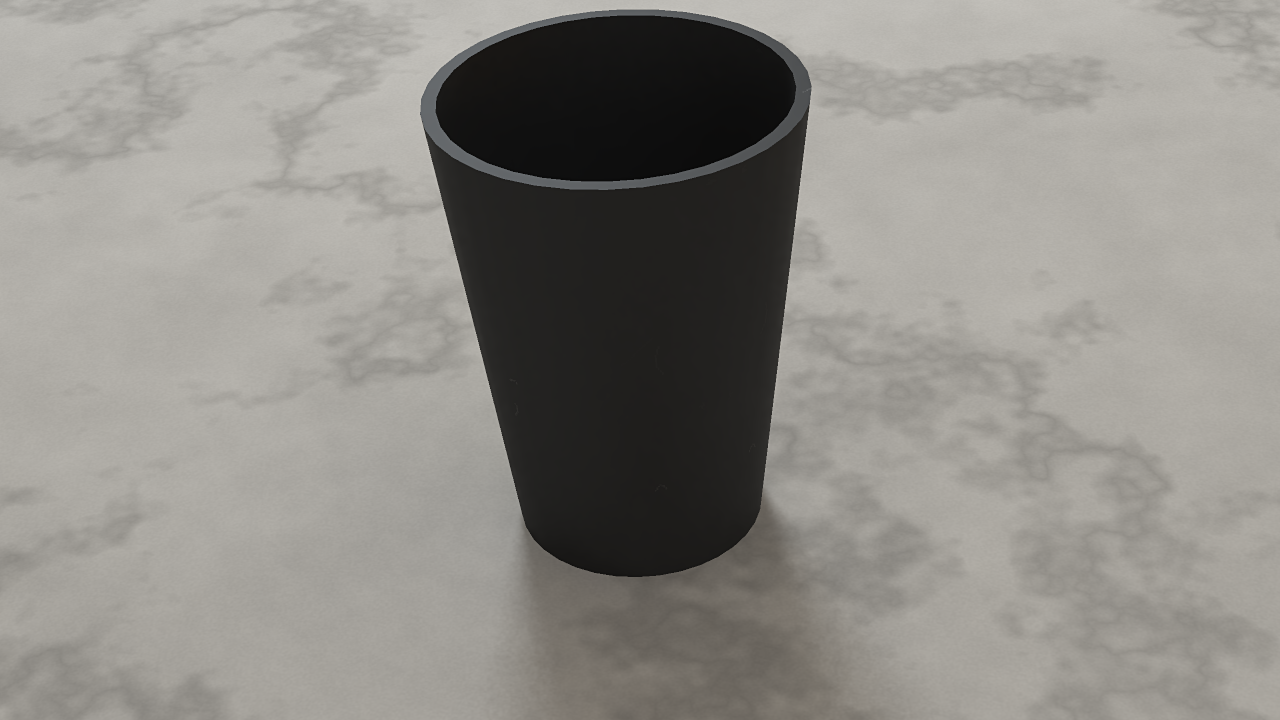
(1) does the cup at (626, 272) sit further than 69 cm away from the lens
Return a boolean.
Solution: False
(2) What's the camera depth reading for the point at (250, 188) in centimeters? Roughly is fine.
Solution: 59 cm.
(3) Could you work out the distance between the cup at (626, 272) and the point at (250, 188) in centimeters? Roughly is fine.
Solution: 23 cm.
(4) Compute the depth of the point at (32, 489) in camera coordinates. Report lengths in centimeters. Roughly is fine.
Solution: 47 cm.
